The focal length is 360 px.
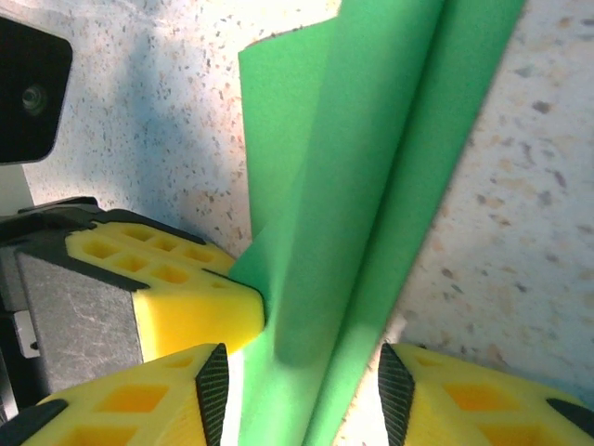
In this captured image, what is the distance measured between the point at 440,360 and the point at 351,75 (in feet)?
0.21

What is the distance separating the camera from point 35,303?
98 millimetres

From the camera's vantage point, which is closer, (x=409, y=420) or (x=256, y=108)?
(x=409, y=420)

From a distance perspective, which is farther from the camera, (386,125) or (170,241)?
(170,241)

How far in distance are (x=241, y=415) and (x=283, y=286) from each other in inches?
2.74

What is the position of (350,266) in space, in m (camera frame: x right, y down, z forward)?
(0.013, 0.010, 0.092)

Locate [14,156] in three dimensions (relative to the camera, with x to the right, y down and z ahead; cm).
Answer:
(-9.2, -2.3, 11.7)

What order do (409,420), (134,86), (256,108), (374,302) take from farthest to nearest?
1. (134,86)
2. (256,108)
3. (374,302)
4. (409,420)

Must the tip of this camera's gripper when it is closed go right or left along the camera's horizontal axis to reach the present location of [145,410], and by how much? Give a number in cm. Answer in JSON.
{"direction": "left", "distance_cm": 3.1}

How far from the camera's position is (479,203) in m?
0.07

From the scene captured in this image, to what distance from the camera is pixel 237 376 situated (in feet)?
0.48

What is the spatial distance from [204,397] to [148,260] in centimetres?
5.3

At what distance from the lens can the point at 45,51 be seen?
112 millimetres

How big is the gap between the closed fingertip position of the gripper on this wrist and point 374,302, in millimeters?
24

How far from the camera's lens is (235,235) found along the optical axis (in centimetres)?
13.5

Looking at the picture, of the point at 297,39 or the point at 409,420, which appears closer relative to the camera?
the point at 409,420

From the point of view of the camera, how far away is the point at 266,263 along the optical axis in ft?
0.38

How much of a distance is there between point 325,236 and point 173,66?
109mm

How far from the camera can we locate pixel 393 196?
0.285ft

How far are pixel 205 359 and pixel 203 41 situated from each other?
0.11 m

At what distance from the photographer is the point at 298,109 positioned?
10.5cm

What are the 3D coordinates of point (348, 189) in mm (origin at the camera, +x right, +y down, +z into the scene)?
(12, -9, 85)

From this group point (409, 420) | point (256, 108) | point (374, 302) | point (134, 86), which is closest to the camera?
point (409, 420)

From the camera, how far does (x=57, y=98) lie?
0.404 ft

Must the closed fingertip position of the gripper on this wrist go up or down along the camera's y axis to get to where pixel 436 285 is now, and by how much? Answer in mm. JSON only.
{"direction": "up", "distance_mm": 21}

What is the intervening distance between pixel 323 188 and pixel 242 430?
0.11m

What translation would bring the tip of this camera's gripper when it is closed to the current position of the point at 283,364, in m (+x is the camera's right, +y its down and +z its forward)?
(-0.006, 0.006, 0.014)
